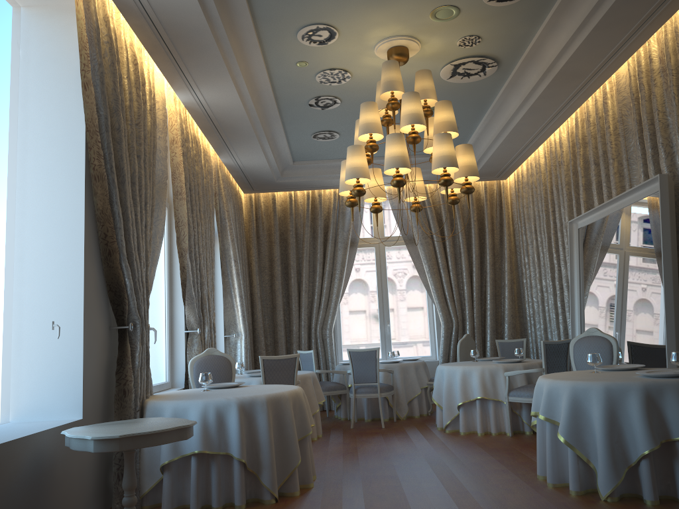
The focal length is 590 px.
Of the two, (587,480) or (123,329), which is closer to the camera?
(587,480)

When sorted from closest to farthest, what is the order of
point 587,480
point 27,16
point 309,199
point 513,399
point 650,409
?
point 650,409
point 587,480
point 27,16
point 513,399
point 309,199

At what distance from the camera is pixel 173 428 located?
11.9ft

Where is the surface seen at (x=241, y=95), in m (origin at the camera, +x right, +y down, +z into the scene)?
(-1.13, -1.85, 6.81)

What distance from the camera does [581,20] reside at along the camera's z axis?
5.61m

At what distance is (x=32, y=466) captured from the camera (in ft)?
11.8

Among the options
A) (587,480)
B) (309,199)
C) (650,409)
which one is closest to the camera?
(650,409)

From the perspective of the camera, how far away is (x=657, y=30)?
5.74 m

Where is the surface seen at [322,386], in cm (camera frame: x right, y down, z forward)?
(-26, 202, 903)

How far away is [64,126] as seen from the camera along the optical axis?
183 inches

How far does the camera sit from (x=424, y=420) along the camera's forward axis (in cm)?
865

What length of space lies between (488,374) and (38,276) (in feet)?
16.8

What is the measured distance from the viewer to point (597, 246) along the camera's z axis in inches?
276

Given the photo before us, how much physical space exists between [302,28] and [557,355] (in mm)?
4569

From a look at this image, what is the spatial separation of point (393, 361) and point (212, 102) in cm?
472

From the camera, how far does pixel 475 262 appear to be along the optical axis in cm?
1083

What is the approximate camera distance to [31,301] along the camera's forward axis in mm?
4438

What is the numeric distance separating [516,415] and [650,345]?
204cm

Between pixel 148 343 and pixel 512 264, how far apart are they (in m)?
7.53

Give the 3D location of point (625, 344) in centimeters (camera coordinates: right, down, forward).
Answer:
(304, 95, 624)

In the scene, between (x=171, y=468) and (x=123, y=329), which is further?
(x=123, y=329)

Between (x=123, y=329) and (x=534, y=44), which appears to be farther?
(x=534, y=44)

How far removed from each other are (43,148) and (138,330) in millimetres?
1638
